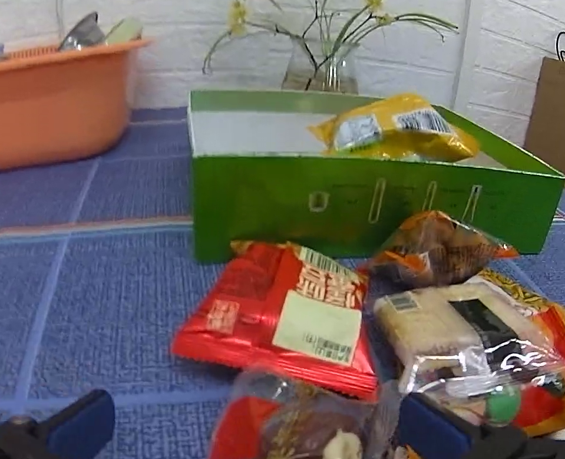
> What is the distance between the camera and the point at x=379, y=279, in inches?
It's 10.3 in away.
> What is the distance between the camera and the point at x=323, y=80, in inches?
It's 22.6 in away.
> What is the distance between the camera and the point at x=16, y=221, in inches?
It's 11.8 in away.
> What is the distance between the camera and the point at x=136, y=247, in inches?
It's 10.8 in away.
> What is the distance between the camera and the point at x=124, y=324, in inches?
It's 8.3 in away.
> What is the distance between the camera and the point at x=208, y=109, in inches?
It's 16.4 in away.
